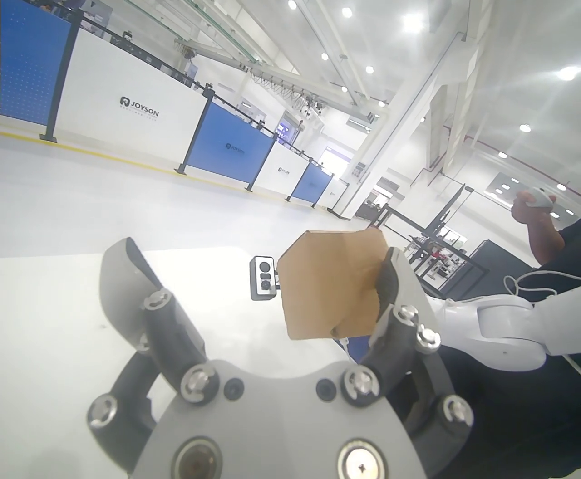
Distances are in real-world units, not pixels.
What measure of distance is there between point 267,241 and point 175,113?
1.996 m

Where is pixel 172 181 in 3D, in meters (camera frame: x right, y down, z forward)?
(-1.445, -0.763, 2.827)

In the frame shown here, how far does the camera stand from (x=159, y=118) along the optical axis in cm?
261.8

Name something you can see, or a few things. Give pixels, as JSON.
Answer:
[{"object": "carton", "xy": [331, 285]}]

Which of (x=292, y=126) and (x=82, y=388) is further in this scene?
(x=292, y=126)

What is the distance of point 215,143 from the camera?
324.9cm

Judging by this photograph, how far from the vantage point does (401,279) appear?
0.101 m

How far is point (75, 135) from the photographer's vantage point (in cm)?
221.5

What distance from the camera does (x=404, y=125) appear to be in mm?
4885

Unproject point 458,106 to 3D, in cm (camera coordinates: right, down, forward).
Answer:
(424.6, -321.1, 492.2)

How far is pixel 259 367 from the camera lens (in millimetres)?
419

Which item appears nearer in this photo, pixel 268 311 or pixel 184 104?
pixel 268 311

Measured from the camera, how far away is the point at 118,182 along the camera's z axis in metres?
2.138

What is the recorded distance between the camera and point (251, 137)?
140.64 inches

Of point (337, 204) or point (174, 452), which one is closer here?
point (174, 452)

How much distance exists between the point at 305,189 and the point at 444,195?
14.581 feet

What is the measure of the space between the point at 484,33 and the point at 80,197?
21.921 feet

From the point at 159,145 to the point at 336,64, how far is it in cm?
448.7
